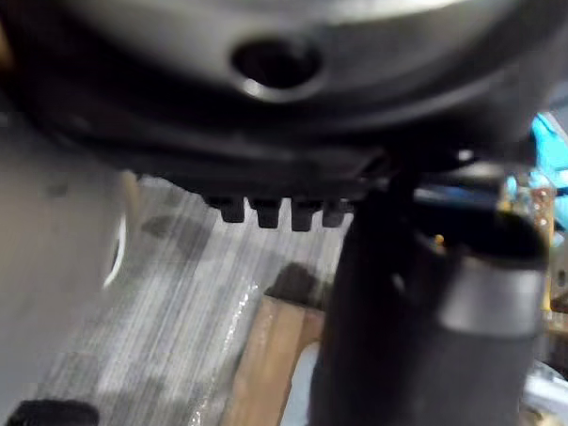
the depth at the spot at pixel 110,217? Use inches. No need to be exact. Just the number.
4
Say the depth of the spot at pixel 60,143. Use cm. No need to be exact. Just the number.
6
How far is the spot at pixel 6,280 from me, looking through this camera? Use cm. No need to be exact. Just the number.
6
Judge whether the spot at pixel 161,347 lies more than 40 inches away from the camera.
No
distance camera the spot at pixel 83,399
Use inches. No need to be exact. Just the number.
20
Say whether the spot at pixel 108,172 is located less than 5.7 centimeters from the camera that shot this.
No
